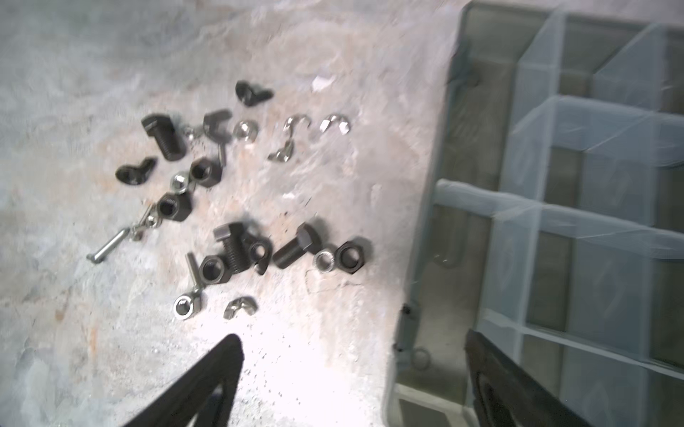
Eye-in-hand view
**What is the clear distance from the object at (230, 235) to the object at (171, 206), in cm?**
3.9 cm.

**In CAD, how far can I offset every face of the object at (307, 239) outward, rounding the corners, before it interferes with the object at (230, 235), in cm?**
2.2 cm.

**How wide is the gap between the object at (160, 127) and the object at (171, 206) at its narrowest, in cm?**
3.2 cm.

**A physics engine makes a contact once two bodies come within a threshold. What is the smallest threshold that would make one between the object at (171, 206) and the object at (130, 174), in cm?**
3.0 cm.

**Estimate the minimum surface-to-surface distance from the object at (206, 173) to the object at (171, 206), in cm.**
1.5 cm.

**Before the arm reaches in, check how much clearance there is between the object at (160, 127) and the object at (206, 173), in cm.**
1.8 cm.

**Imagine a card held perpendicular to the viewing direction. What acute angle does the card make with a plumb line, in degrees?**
78°.

